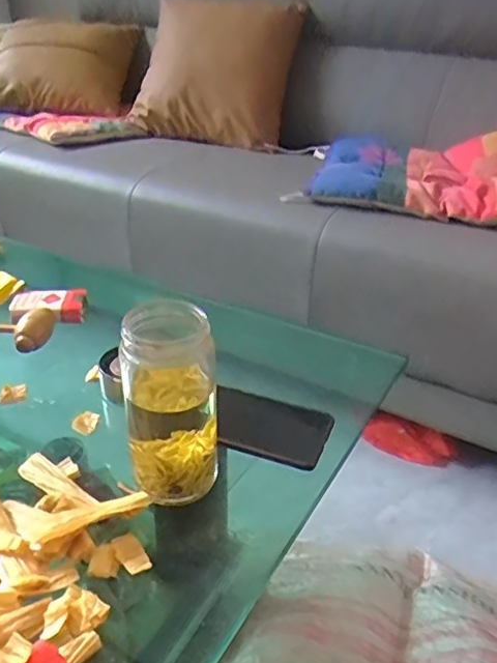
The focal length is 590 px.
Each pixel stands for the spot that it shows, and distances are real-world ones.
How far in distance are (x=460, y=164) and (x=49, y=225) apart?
0.868 meters

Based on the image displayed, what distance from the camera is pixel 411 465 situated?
114.7cm

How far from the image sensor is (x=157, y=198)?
1103 millimetres

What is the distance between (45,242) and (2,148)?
0.226m

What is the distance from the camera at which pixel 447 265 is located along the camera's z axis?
90.8 centimetres

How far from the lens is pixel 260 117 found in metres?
1.279

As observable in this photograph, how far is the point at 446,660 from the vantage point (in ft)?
2.141

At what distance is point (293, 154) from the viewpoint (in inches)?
51.59

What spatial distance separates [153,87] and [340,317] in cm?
73.6

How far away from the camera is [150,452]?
44.4cm

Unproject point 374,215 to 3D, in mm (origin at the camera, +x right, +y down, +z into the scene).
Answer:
(206, -189, 967)

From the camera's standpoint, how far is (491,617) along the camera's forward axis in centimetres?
70.5

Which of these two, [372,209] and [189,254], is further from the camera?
[189,254]

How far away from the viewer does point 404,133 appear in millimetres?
1174

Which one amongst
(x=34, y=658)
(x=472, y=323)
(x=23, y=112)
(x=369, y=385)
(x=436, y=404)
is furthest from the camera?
(x=23, y=112)

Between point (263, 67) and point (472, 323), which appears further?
point (263, 67)

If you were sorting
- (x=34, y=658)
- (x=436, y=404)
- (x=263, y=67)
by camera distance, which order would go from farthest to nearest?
(x=263, y=67), (x=436, y=404), (x=34, y=658)

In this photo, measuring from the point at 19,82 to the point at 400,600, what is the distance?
136.9cm

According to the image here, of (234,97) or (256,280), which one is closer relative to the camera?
(256,280)

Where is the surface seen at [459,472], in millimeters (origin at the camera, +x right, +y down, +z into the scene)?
(409, 274, 1143)

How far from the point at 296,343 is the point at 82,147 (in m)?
0.766

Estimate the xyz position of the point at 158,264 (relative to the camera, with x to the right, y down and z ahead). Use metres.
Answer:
(-0.178, -0.133, 1.170)

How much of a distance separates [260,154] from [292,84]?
0.206 meters
